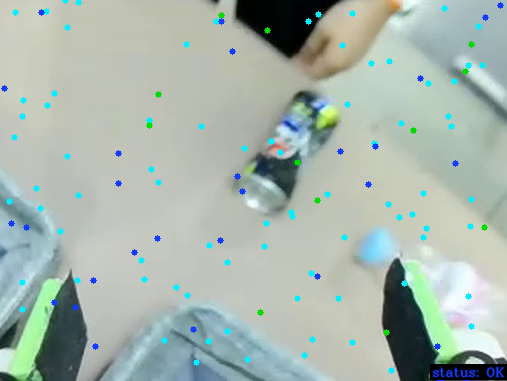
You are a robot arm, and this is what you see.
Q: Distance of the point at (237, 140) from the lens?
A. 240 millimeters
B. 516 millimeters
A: B
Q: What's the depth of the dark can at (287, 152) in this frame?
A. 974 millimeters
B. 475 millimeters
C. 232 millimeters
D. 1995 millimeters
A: B
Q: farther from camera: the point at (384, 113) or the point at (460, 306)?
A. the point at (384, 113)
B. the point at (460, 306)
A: A
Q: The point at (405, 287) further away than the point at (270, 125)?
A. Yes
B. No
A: B
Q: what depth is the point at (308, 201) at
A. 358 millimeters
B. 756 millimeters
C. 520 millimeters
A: C
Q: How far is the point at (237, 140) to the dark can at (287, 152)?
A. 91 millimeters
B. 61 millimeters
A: B
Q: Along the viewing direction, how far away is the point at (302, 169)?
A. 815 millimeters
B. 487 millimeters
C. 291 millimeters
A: B
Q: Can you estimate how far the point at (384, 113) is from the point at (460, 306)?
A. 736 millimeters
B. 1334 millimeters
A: B
